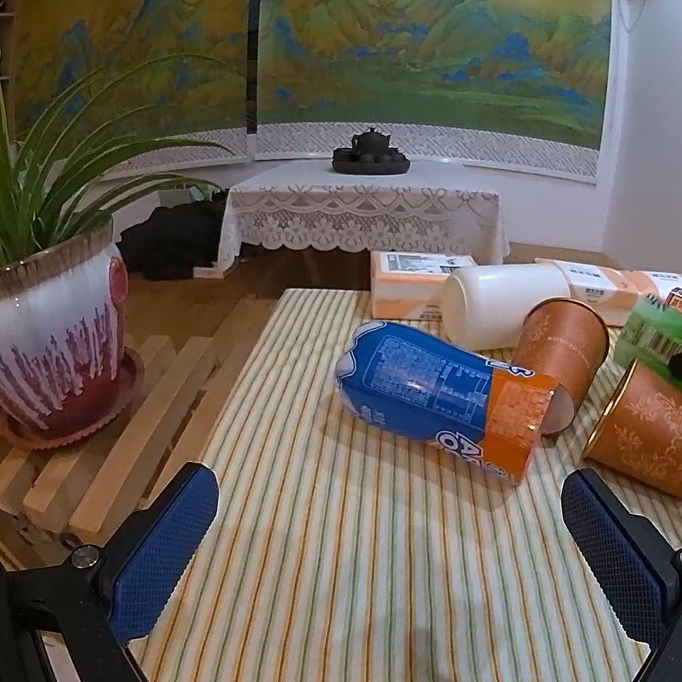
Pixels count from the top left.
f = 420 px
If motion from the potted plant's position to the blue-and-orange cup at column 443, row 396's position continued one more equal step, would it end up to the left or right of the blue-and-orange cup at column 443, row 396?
right

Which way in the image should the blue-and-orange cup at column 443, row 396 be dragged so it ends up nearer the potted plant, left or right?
left

